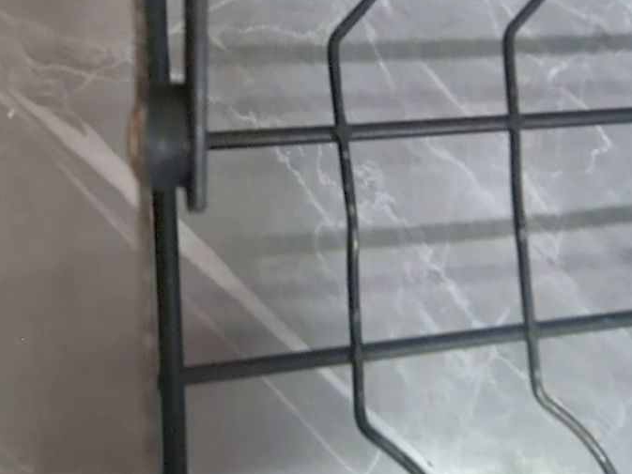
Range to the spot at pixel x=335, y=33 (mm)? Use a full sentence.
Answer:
From the viewpoint of this photo, the spot at pixel x=335, y=33 is 140 millimeters away.
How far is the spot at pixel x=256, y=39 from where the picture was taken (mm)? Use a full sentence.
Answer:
From the lens, the spot at pixel x=256, y=39 is about 136 millimeters away.
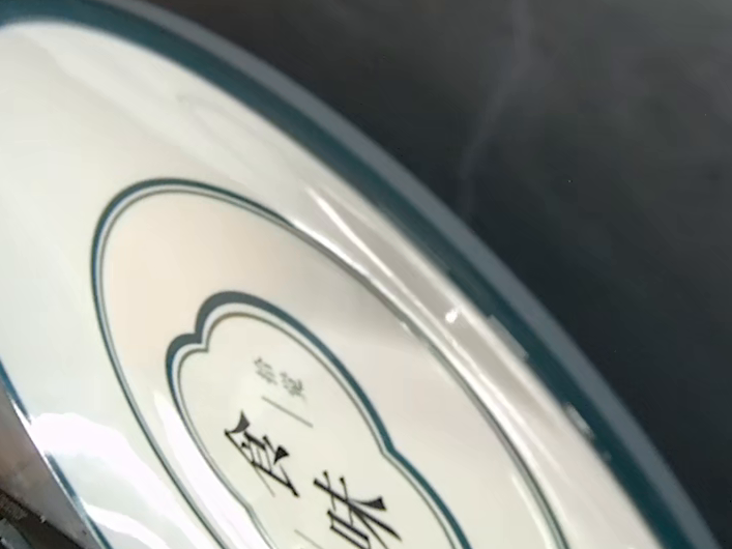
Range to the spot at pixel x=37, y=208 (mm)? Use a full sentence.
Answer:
From the viewpoint of this photo, the spot at pixel x=37, y=208 is 145 millimeters away.
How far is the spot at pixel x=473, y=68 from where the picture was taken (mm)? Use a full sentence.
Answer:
From the lens, the spot at pixel x=473, y=68 is about 83 millimeters away.
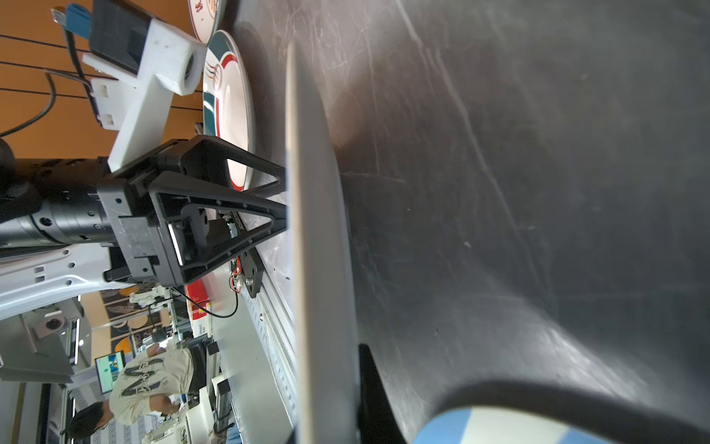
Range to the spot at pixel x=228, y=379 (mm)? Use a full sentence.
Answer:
From the viewpoint of this photo, the spot at pixel x=228, y=379 is 665 millimeters away.
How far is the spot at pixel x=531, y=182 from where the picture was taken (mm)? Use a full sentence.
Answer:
From the lens, the spot at pixel x=531, y=182 is about 99 millimeters away.
